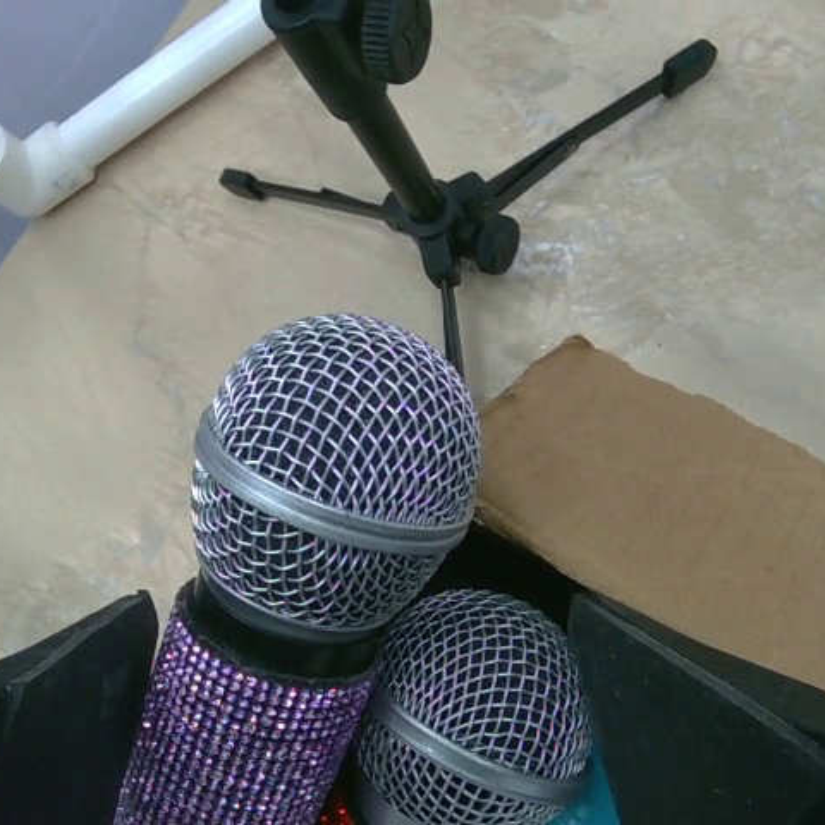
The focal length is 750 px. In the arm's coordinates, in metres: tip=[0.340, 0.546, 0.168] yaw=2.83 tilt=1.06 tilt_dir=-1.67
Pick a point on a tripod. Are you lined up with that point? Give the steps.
Tripod: pixel (353, 42)
Where the gripper would land, going straight down: (362, 605)
Offset right in the picture ≈ 0.001 m
Offset up in the picture ≈ 0.130 m
Picture right, in the arm's axes = (cos(yaw), sin(yaw)) = (cos(2.83), sin(2.83)) = (-0.952, 0.307)
Picture up, in the arm's axes = (-sin(yaw), cos(yaw)) = (-0.307, -0.952)
Move = offset right × picture right + offset up × picture up = 0.001 × (-0.952, 0.307) + 0.130 × (-0.307, -0.952) = (-0.041, -0.123) m
New position = tip + move = (0.340, 0.546) + (-0.041, -0.123) = (0.299, 0.423) m
Length of the move = √((-0.041)² + (-0.123)²) = 0.130 m
Lined up (within 0.02 m)? 0.130 ≥ 0.02, so no
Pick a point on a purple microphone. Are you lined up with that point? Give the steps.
Purple microphone: pixel (337, 442)
Where the gripper would land, going straight down: (362, 605)
Offset right in the picture ≈ 0.010 m, after correcting for the viewing angle (in raw pixels, the point is left of the landing spot)
Offset up in the picture ≈ 0.023 m
Picture right, in the arm's axes = (cos(yaw), sin(yaw)) = (cos(2.83), sin(2.83)) = (-0.952, 0.307)
Picture up, in the arm's axes = (-sin(yaw), cos(yaw)) = (-0.307, -0.952)
Move = offset right × picture right + offset up × picture up = 0.010 × (-0.952, 0.307) + 0.023 × (-0.307, -0.952) = (-0.017, -0.019) m
New position = tip + move = (0.340, 0.546) + (-0.017, -0.019) = (0.323, 0.527) m
Length of the move = √((-0.017)² + (-0.019)²) = 0.025 m
Lined up (within 0.02 m)? 0.025 ≥ 0.02, so no
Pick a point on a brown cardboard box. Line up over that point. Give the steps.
Brown cardboard box: pixel (691, 516)
Where the gripper would land, going straight down: (362, 605)
Offset right in the picture ≈ 0.063 m
Offset up in the picture ≈ 0.017 m
Picture right, in the arm's axes = (cos(yaw), sin(yaw)) = (cos(2.83), sin(2.83)) = (-0.952, 0.307)
Picture up, in the arm's axes = (-sin(yaw), cos(yaw)) = (-0.307, -0.952)
Move = offset right × picture right + offset up × picture up = 0.063 × (-0.952, 0.307) + 0.017 × (-0.307, -0.952) = (-0.065, 0.003) m
New position = tip + move = (0.340, 0.546) + (-0.065, 0.003) = (0.275, 0.549) m
Length of the move = √((-0.065)² + 0.003²) = 0.065 m
Lined up to begin with (within 0.02 m)? 0.065 ≥ 0.02, so no
